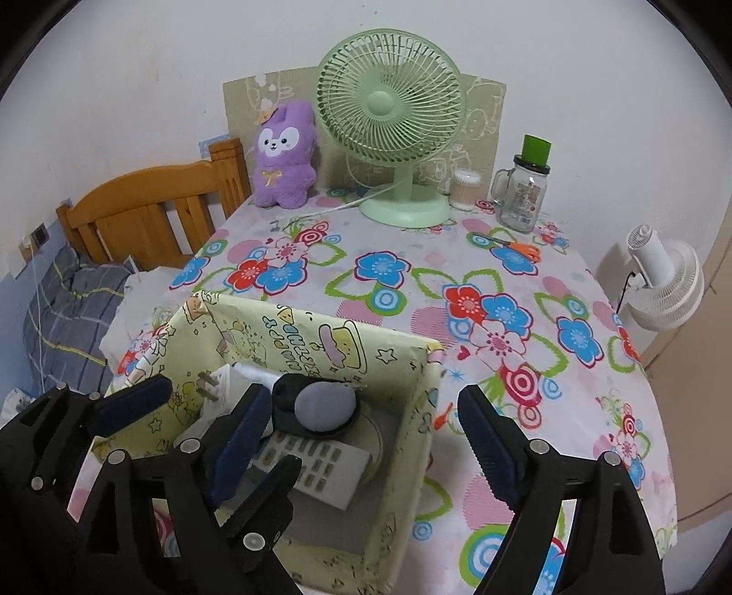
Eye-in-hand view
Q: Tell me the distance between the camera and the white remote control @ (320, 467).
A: 0.164 metres
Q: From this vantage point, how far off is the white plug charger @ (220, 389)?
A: 0.165 metres
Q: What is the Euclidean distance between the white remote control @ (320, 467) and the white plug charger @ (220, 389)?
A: 0.084 metres
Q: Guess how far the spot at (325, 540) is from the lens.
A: 0.157 metres
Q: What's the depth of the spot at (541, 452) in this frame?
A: 0.066 metres
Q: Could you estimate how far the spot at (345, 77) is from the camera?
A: 0.276 metres
